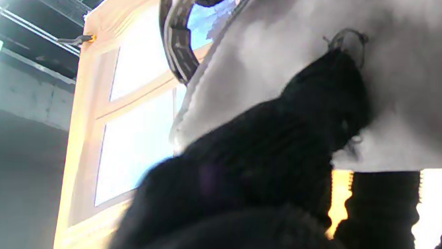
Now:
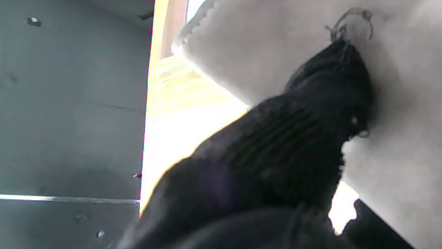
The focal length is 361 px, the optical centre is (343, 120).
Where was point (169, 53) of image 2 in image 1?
[77, 220]
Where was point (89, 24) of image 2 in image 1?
[3, 178]
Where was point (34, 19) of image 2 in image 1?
out of view
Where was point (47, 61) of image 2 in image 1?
out of view
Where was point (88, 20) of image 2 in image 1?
[2, 173]
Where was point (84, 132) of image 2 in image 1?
out of view
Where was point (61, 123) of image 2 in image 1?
out of view
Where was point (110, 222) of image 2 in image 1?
out of view
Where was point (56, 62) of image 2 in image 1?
out of view
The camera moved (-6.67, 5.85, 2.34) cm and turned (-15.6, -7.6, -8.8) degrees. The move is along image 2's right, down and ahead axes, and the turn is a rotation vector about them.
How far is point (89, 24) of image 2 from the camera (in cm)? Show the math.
In image 1: (3, 178)
Lens distortion: too large to triangulate
Depth ≈ 229.2 cm
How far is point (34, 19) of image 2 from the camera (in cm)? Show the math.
In image 1: out of view, so can't triangulate
Depth ≈ 202.2 cm
